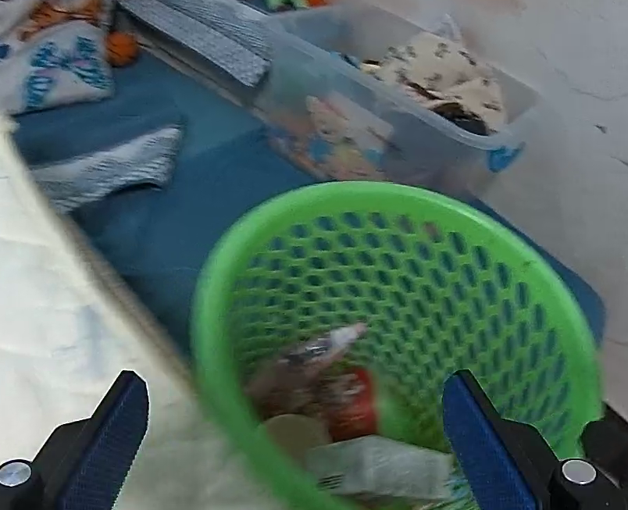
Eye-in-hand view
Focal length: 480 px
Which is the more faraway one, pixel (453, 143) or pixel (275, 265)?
pixel (453, 143)
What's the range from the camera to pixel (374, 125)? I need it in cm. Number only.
71.0
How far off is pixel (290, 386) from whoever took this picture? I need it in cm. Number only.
38.8
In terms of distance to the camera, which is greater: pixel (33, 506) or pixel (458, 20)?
pixel (458, 20)
